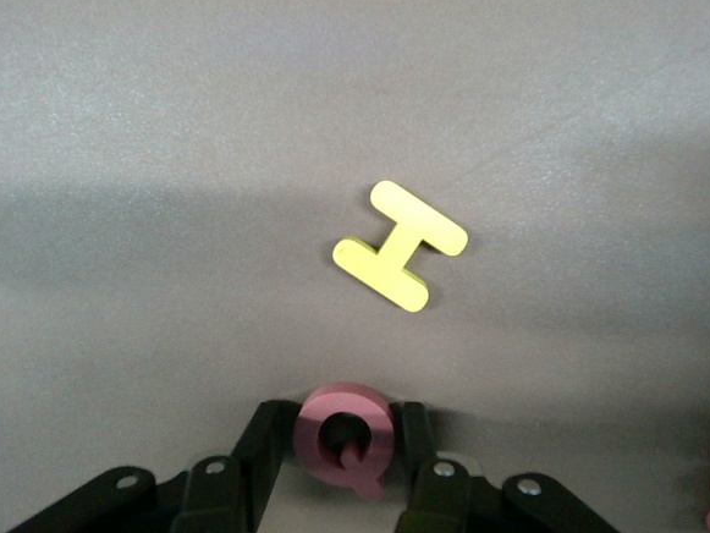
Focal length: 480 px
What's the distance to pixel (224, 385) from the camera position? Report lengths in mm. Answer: 155
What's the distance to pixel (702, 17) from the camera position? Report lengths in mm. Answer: 131
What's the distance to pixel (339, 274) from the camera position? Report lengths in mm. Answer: 148
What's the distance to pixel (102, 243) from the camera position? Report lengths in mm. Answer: 151
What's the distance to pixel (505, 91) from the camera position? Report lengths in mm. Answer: 137
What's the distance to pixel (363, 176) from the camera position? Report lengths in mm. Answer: 143
